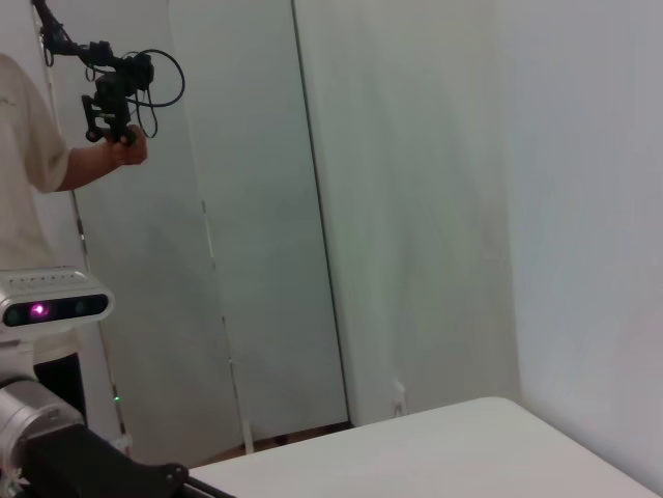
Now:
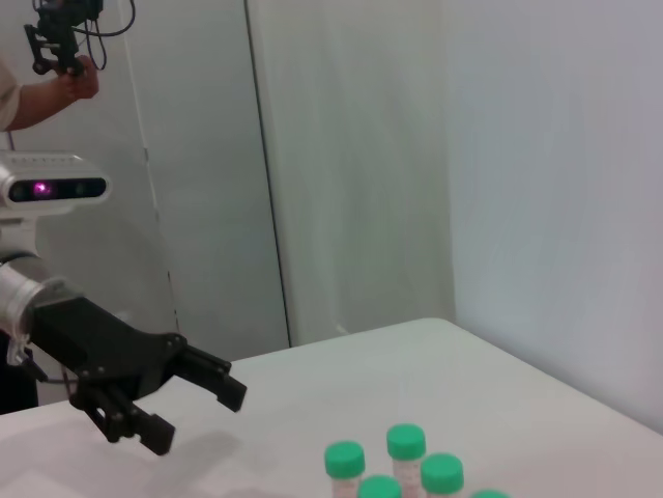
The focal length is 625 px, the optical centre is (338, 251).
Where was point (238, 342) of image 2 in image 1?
[294, 392]
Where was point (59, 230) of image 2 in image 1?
[119, 282]
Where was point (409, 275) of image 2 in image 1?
[469, 332]
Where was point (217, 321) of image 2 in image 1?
[272, 370]
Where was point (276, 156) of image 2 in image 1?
[329, 203]
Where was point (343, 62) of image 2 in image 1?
[394, 112]
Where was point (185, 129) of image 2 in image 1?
[240, 179]
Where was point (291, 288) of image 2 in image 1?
[347, 337]
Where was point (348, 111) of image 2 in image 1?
[400, 161]
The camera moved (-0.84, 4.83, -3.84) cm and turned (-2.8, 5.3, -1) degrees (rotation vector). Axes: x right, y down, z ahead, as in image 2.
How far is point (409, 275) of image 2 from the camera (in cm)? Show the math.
In image 1: (469, 332)
Lens distortion: small
With the camera's turn undone = (469, 332) rotated by (2.8, -5.3, 1) degrees = (408, 302)
Parallax in y = 302 - 275 = 27 px
Pixels from centre = 302 - 251 = 51 px
Depth = (focal length · move down - pixels from centre · move ahead) / parallax = (625 · 4.83 - 51 · (-3.84)) / 27 = (3018.75 - (-195.84)) / 27 = 3214.59 / 27 = 119.1 cm
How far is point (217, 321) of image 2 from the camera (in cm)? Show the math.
In image 1: (272, 370)
Lens distortion: small
With the camera's turn undone = (272, 370) rotated by (2.8, -5.3, 1) degrees = (212, 338)
Parallax in y = 338 - 321 = 17 px
Pixels from centre = 338 - 251 = 87 px
Depth = (focal length · move down - pixels from centre · move ahead) / parallax = (625 · 4.83 - 87 · (-3.84)) / 17 = (3018.75 - (-334.08)) / 17 = 3352.83 / 17 = 197.2 cm
